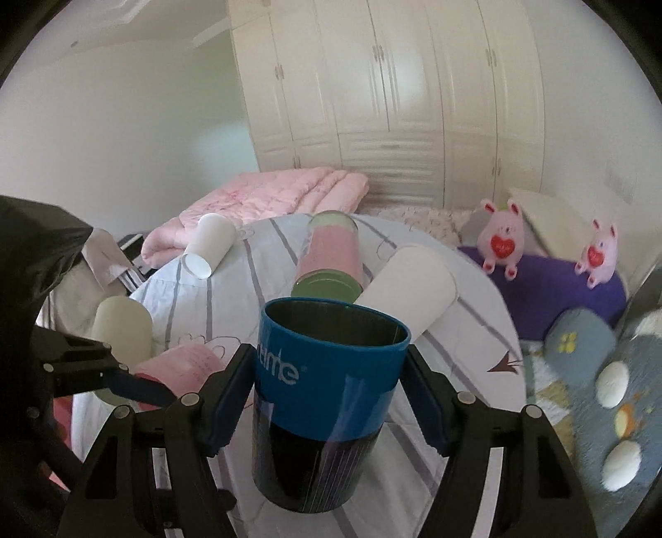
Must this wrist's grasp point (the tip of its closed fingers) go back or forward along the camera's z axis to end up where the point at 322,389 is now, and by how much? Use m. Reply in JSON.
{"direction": "back", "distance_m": 0.050}

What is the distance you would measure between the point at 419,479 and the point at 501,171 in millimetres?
1966

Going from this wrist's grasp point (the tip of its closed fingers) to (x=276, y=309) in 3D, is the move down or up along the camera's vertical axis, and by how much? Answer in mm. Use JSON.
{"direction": "up", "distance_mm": 25}

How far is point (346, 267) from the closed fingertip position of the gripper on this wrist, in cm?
10.1

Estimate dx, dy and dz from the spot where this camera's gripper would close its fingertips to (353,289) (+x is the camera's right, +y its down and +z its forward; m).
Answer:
(0.022, -0.032, 0.084)

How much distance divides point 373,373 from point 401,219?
1.398 meters

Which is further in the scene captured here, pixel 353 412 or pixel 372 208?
pixel 372 208

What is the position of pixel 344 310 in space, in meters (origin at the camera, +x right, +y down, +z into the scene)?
(0.009, 0.013, 0.127)

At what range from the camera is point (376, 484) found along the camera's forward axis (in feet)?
0.399

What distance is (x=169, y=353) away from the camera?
0.545 ft

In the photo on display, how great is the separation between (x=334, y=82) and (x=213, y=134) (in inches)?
63.74

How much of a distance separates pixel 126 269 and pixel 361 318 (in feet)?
3.341

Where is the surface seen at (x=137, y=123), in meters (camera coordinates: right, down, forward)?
(-1.785, -1.514, 1.544)

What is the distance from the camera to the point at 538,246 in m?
0.723

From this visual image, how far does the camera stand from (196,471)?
1.80 inches

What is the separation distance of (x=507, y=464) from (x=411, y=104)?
1.927 m

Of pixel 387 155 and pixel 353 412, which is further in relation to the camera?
pixel 387 155

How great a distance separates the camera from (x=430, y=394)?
7.7cm

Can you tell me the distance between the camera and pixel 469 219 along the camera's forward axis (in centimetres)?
102.7

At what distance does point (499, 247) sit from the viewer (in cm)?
44.4

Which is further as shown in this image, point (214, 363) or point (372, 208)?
point (372, 208)

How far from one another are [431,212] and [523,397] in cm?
139.0

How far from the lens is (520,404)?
5.57 inches

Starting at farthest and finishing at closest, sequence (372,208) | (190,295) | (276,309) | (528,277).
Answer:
(372,208)
(528,277)
(190,295)
(276,309)

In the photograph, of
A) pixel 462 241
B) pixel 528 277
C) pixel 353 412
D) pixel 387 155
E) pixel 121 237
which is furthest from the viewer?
pixel 121 237

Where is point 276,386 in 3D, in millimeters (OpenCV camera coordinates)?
(-18, 36, 85)

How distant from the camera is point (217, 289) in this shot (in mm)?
321
